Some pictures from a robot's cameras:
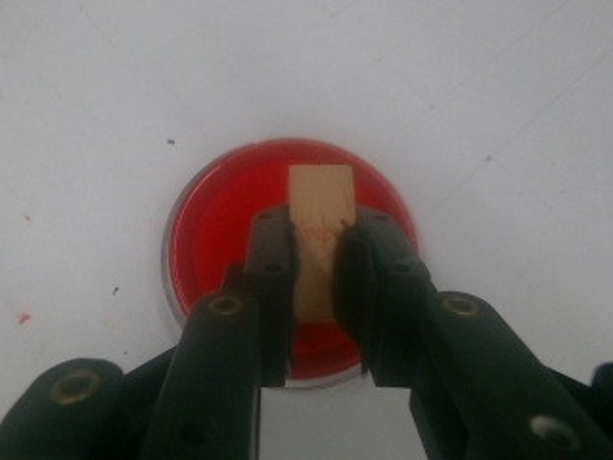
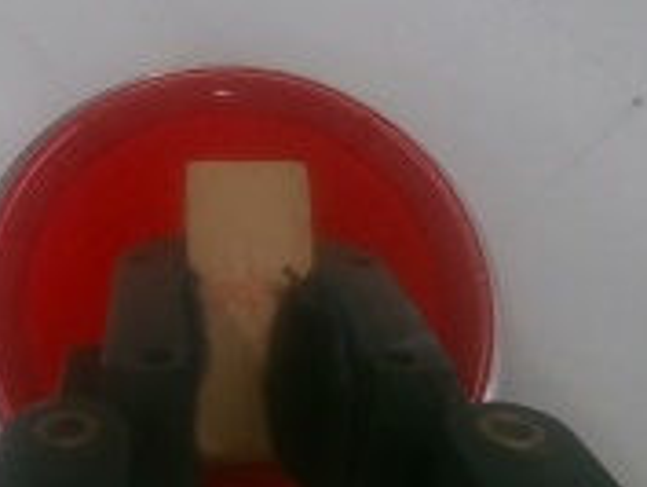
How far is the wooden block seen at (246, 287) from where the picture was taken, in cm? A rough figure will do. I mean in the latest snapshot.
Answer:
Estimated at 9 cm.
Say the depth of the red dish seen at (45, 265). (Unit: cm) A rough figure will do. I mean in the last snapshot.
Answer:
It's about 11 cm away.
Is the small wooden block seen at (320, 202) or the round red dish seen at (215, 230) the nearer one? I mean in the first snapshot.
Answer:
It's the small wooden block.
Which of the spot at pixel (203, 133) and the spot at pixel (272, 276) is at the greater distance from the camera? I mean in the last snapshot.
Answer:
Farther: the spot at pixel (203, 133)
